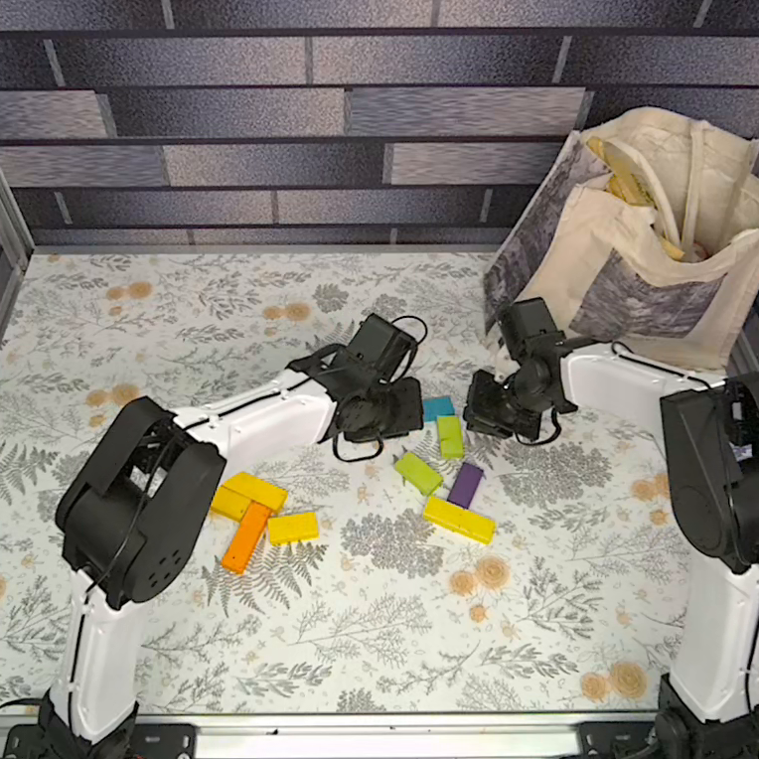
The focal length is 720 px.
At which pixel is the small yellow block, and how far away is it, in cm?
(302, 527), 92.1 cm
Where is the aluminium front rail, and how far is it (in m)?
(409, 758), 0.774 m
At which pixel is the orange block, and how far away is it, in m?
(236, 557), 0.890 m
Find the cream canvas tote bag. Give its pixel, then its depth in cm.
(634, 230), 88.9 cm
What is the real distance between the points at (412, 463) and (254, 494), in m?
0.215
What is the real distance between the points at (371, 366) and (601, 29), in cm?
58.6
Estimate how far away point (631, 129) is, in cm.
106.3
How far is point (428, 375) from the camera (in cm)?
107.6
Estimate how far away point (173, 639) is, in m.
0.838
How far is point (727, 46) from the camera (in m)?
0.997
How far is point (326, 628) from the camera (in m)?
0.847
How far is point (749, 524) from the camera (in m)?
0.534
